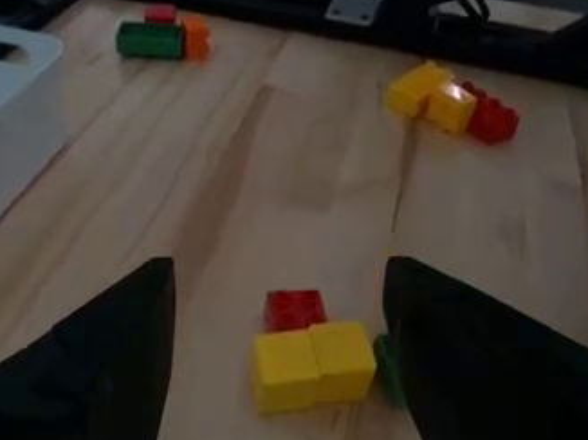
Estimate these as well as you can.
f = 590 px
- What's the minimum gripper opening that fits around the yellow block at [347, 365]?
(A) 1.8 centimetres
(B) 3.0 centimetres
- (B)
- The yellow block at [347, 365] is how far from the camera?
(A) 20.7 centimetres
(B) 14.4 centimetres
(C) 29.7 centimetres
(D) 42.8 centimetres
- (C)
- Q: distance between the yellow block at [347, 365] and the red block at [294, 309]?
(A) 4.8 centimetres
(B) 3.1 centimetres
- (A)
